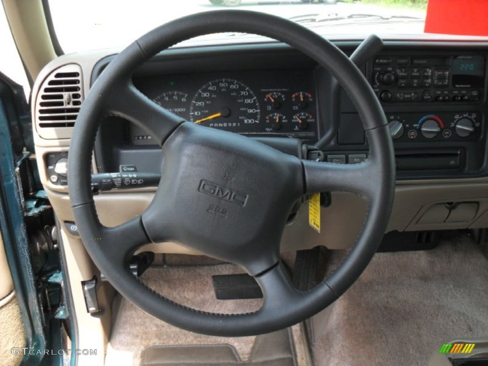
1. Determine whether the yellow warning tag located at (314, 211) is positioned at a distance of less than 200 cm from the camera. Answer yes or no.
Yes
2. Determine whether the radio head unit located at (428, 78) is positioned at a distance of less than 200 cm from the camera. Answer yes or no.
Yes
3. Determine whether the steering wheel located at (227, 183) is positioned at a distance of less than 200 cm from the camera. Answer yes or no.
Yes
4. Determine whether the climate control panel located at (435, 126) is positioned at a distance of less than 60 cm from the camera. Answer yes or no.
No
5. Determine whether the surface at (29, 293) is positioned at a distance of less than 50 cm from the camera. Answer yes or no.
No
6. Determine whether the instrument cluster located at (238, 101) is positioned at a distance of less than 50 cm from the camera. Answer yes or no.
No
